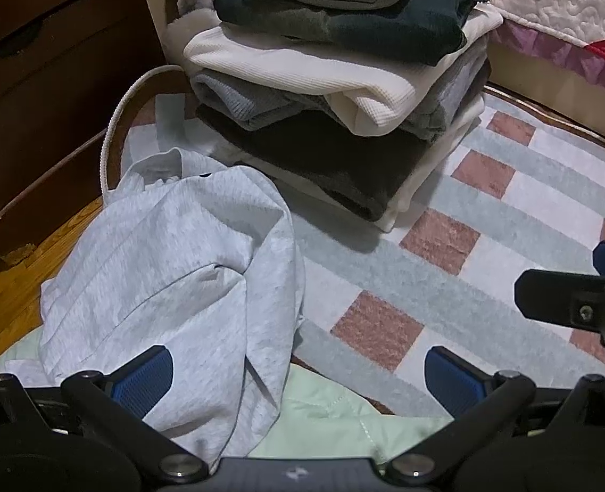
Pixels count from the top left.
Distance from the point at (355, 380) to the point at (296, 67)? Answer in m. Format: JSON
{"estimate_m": 0.252}
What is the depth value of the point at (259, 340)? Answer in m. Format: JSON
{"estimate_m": 0.216}
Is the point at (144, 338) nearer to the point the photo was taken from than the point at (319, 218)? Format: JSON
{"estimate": true}
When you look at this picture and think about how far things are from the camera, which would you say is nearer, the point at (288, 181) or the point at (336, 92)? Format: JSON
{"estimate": "point at (336, 92)"}
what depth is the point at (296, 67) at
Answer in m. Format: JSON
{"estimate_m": 0.290}
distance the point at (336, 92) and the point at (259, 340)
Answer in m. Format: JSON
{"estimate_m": 0.187}
